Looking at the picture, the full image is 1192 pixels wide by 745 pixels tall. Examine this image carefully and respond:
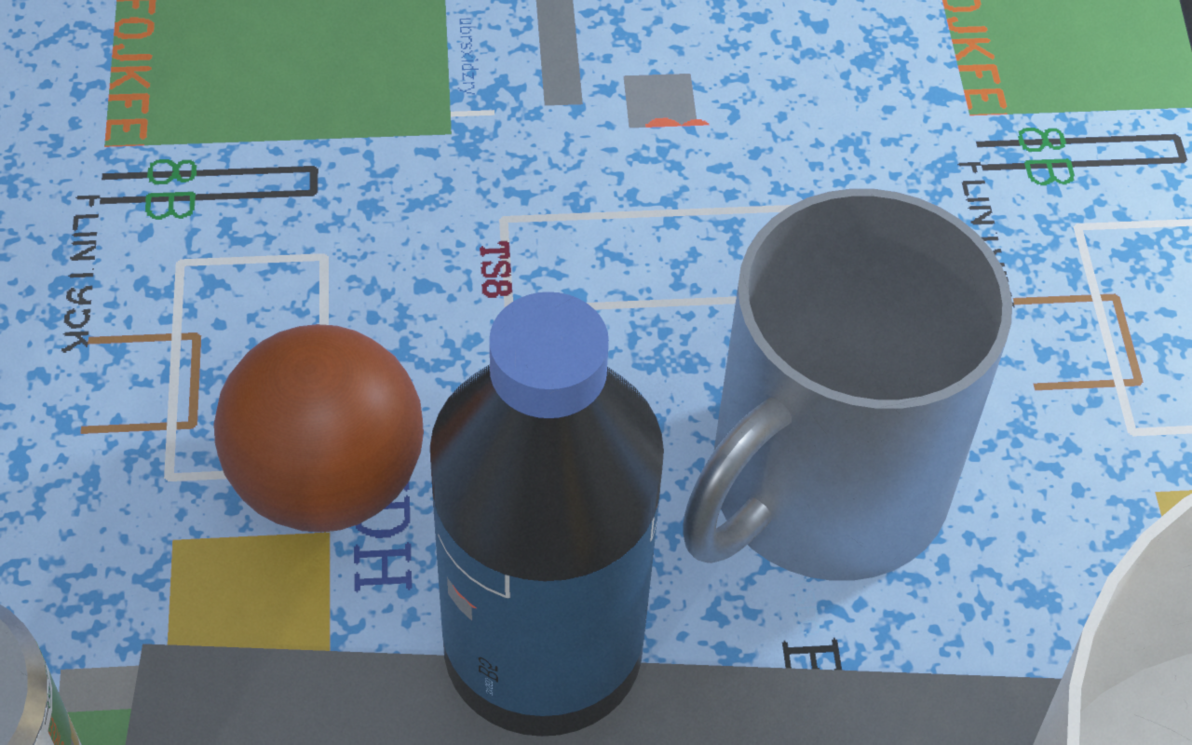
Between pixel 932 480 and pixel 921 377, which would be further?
pixel 921 377

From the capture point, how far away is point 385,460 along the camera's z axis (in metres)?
0.627

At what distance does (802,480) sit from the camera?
2.027 feet

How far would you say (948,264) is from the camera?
630 mm

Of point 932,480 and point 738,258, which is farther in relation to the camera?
point 738,258

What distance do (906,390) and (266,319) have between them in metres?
0.225

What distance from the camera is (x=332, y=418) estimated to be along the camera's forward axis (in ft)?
2.023

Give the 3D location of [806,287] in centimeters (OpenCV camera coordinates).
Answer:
(6.9, -2.8, 65.6)

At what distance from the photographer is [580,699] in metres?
0.609

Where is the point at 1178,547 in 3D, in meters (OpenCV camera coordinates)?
(0.163, 0.049, 0.566)

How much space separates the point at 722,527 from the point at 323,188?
214mm

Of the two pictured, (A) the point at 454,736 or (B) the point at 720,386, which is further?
(B) the point at 720,386

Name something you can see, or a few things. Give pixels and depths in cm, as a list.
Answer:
- bottle [545,521]: 52.6 cm
- ball [318,427]: 61.6 cm

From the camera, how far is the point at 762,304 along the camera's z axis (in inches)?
25.39

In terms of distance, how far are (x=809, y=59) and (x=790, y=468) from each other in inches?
9.24

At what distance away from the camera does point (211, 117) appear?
30.16 inches

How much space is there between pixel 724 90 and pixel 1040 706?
0.274 metres

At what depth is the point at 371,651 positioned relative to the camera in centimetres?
64.1
